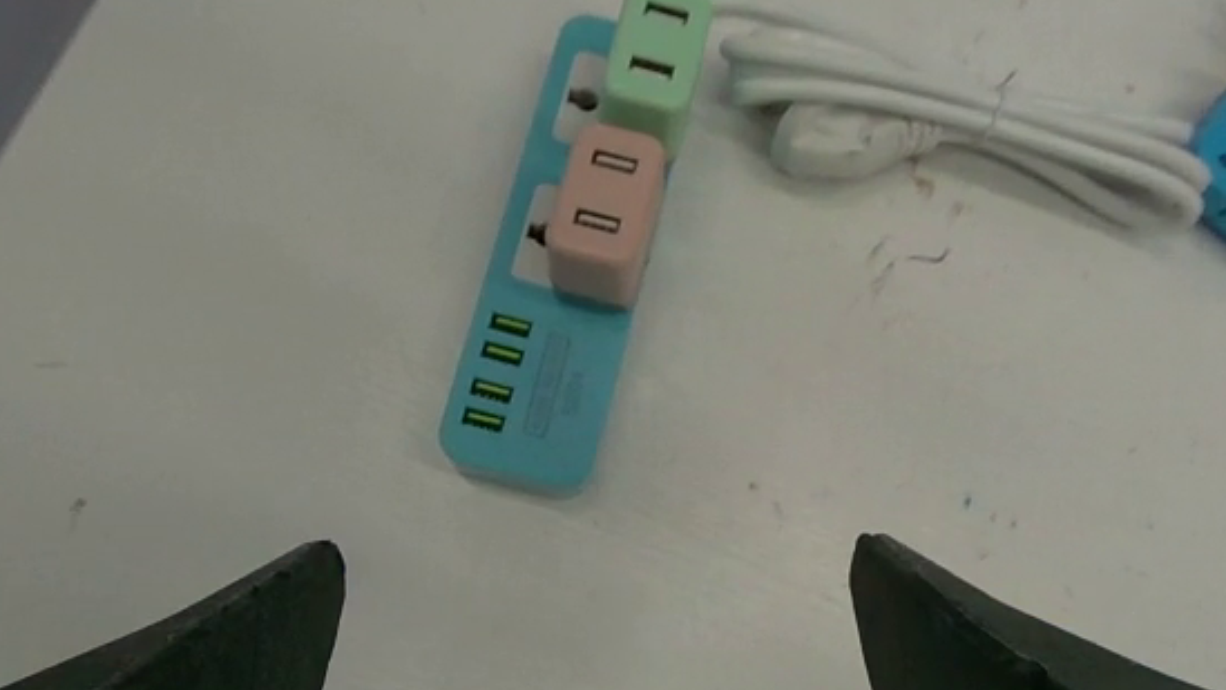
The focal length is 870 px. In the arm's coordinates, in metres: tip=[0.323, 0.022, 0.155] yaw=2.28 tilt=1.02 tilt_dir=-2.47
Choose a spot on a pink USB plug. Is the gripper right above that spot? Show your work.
Pink USB plug: at (610, 197)
Spot straight below the gripper: (583, 557)
Error right in the picture ≈ 0.004 m
Error up in the picture ≈ 0.095 m
Picture right, in the arm's axes = (cos(yaw), sin(yaw)) = (cos(2.28), sin(2.28)) = (-0.651, 0.759)
Picture up, in the arm's axes = (-sin(yaw), cos(yaw)) = (-0.759, -0.651)
Move = error right × picture right + error up × picture up = 0.004 × (-0.651, 0.759) + 0.095 × (-0.759, -0.651) = (-0.075, -0.059) m
Target = tip + move = (0.323, 0.022) + (-0.075, -0.059) = (0.248, -0.037) m
Length of the move = √((-0.075)² + (-0.059)²) = 0.095 m
Lined up (within 0.02 m)? 0.095 ≥ 0.02, so no
